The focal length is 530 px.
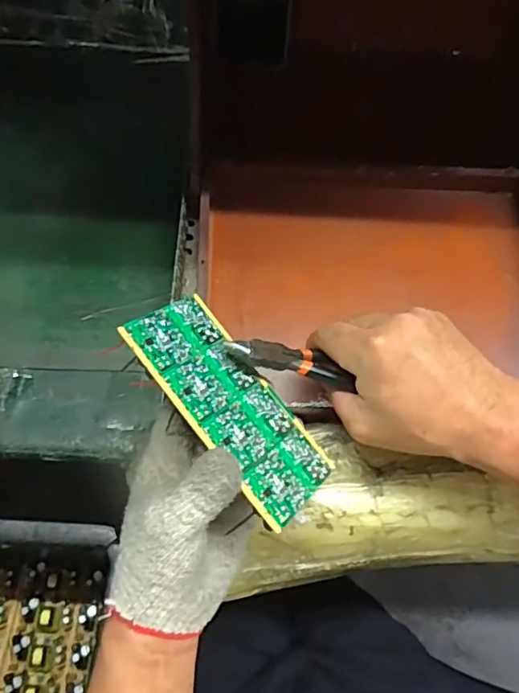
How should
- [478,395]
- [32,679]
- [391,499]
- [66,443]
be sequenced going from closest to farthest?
[478,395] < [391,499] < [66,443] < [32,679]

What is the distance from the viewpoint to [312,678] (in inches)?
18.77

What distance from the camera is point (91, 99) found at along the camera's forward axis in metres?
0.624

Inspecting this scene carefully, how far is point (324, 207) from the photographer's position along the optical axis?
527 millimetres

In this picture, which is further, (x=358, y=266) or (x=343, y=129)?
(x=343, y=129)

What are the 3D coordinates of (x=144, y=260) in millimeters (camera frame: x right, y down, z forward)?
(-114, -85, 526)

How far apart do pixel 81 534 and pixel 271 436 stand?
0.733 feet

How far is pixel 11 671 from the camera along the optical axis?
0.604m

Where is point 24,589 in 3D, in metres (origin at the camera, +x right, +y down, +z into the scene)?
(-0.283, 0.293, 0.640)

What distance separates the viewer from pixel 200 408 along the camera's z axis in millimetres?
321

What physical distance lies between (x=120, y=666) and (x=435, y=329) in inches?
10.92

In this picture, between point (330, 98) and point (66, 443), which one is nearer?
point (66, 443)

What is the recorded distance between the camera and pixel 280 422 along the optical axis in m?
0.350

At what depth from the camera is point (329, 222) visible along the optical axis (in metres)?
0.530

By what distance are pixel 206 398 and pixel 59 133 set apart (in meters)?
0.423

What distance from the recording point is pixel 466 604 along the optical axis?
3.825 feet

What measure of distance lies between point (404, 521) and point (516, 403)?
12.4 cm

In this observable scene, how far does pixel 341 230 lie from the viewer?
529 mm

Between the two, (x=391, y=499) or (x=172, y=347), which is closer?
(x=172, y=347)

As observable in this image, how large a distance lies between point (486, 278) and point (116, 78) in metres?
0.491

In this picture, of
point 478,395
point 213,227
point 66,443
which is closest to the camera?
point 478,395

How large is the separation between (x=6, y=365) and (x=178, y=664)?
286 mm

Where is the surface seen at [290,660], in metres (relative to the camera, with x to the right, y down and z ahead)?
(0.028, 0.289, 0.488)
